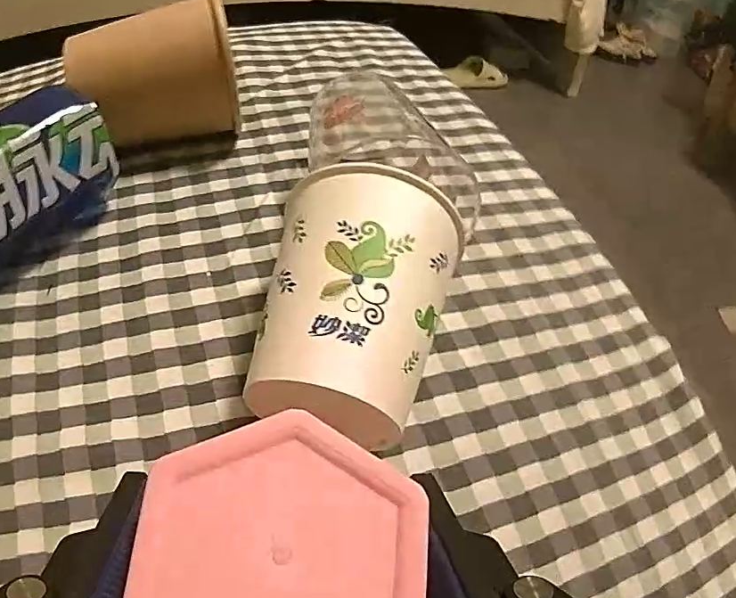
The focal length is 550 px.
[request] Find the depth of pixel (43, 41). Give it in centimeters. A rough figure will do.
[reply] 123 centimeters
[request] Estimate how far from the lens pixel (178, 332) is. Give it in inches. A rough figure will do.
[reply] 9 inches
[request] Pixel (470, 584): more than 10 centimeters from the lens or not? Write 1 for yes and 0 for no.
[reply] 0
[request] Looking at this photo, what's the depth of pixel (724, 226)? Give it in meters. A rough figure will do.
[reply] 1.33 meters
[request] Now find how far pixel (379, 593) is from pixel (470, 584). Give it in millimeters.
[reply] 15 millimeters
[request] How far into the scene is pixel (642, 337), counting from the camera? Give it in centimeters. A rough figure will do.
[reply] 25 centimeters
